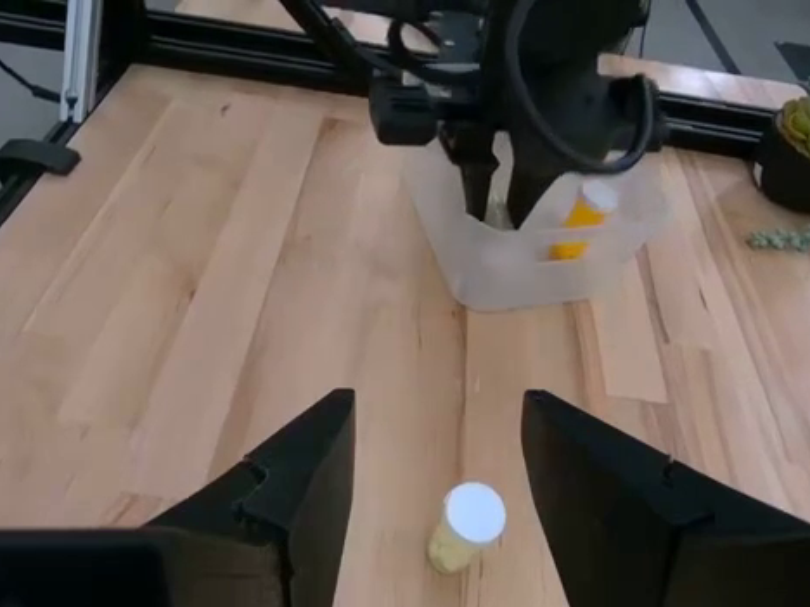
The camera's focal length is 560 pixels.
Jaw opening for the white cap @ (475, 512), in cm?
About 2.5 centimetres.
